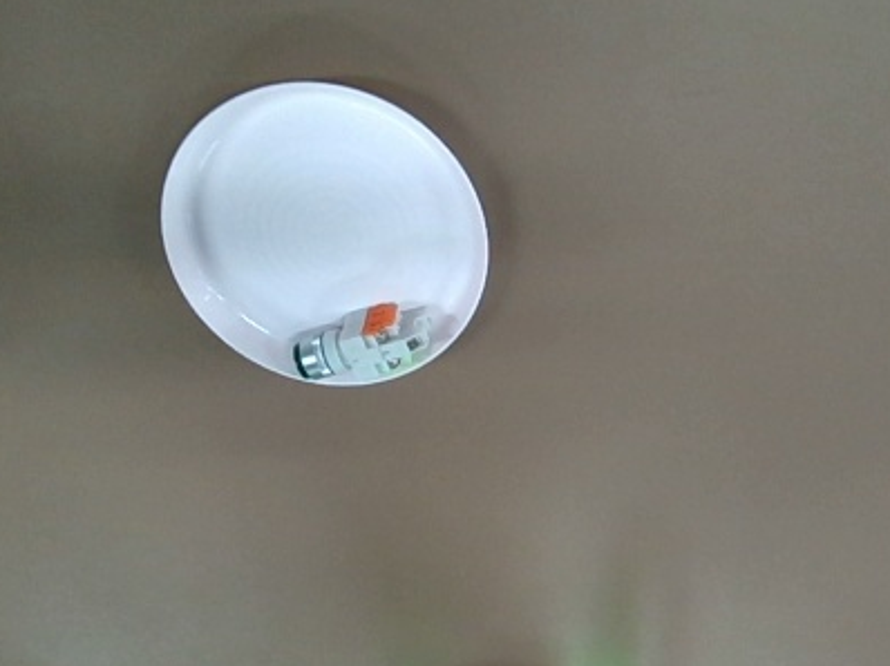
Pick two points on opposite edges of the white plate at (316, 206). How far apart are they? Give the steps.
True span ≈ 18.1 cm
Opposite edges: (166, 249), (479, 207)
Apparent span = √((479 − 166)² + (249 − 207)²) = 316 px
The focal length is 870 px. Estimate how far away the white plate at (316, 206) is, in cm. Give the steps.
Depth = focal length × true span / apparent span = 870 × 18.1 / 316 = 49.8 cm
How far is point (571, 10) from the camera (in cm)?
44.7
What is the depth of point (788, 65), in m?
0.466
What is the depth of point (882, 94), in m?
0.476
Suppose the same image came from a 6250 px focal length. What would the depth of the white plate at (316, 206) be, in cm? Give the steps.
Depth = focal length × true span / apparent span = 6250 × 18.1 / 316 = 358.0 cm
